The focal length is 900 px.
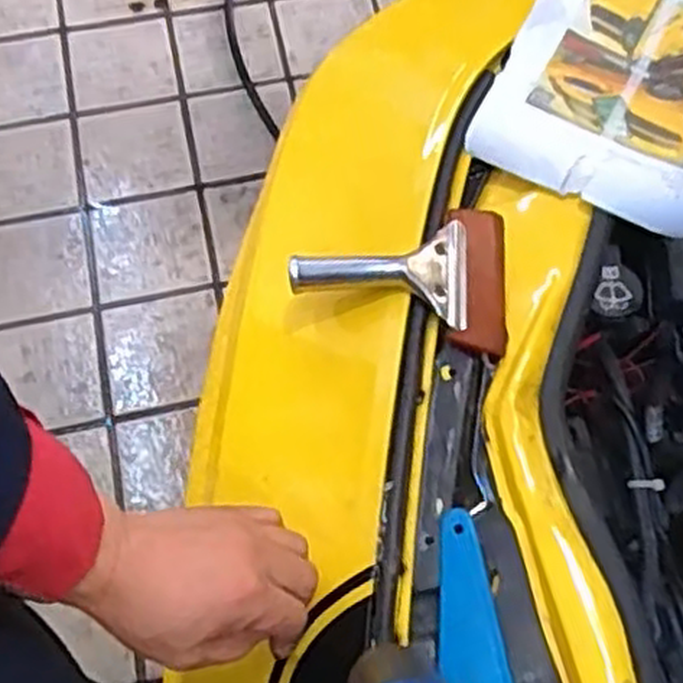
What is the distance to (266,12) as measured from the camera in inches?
75.71

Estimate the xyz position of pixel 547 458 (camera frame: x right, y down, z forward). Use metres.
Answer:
(0.151, 0.085, 0.644)

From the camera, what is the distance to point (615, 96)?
72.9 centimetres

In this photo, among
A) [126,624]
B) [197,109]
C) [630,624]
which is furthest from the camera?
[197,109]

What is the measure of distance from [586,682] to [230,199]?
1.31 metres

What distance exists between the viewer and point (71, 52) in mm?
1941

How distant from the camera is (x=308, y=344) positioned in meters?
0.74

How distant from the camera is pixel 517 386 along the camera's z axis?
0.67 metres

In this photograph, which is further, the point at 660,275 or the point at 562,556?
the point at 660,275

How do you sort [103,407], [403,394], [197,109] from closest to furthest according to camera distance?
[403,394] → [103,407] → [197,109]

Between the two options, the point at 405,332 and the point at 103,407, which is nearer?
the point at 405,332

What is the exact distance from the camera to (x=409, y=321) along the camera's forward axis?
0.69 meters

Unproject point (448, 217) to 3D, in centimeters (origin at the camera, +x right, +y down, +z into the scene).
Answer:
(8.7, -10.0, 71.9)

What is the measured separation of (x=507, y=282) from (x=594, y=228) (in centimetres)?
8.0

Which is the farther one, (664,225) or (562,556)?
(664,225)

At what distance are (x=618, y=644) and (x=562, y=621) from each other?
0.131 ft

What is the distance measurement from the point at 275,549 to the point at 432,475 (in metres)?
0.14

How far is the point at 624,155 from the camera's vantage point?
2.331ft

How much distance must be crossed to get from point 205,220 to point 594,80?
3.610ft

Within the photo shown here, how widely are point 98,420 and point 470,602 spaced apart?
107.6 centimetres

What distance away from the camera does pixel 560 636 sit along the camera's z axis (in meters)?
0.60

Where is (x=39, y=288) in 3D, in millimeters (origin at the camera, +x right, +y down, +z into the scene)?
(-545, -97, 1681)

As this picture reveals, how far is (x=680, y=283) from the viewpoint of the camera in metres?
0.68
